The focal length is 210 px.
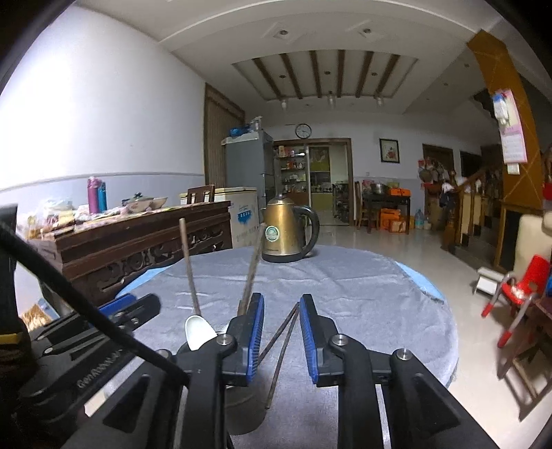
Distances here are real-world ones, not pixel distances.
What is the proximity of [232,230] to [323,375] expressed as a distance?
2.116m

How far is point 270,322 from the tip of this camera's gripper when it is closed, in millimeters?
277

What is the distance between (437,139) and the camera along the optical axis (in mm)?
3608

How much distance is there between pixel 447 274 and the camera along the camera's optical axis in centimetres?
173.7

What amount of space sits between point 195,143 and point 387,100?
3766mm

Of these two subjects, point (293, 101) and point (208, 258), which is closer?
point (208, 258)

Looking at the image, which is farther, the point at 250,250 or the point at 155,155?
the point at 155,155

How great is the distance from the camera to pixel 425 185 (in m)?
3.988

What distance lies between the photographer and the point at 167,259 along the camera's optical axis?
735mm

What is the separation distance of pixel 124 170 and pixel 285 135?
13.065ft

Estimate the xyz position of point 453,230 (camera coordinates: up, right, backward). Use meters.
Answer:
(0.191, 2.574, -2.367)

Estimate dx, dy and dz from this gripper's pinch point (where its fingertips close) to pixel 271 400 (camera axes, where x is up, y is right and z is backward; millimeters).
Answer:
(-156, -11, -79)

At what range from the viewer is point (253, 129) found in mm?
2992

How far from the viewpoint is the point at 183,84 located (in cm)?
187.3

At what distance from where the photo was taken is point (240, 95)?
3.119m

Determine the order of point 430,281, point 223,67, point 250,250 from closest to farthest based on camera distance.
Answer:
point 430,281 → point 250,250 → point 223,67

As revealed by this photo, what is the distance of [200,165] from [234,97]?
1780 millimetres

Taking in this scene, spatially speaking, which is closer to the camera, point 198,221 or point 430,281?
point 430,281

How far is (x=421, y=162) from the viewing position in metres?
3.896

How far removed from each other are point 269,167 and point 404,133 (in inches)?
133.90

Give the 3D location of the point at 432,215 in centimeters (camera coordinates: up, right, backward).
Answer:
(64.4, 350.8, -392.6)

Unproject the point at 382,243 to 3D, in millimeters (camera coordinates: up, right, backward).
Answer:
(6, 1623, -3069)

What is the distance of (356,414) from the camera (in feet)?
0.146

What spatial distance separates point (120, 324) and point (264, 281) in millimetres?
475

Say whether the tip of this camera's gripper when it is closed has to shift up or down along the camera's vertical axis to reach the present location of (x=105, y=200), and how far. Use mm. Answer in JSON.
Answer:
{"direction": "up", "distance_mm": 309}

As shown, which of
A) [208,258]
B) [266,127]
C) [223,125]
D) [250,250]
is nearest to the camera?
[208,258]

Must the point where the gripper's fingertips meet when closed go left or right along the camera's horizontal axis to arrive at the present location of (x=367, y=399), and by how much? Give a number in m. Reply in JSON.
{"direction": "right", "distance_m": 0.027}
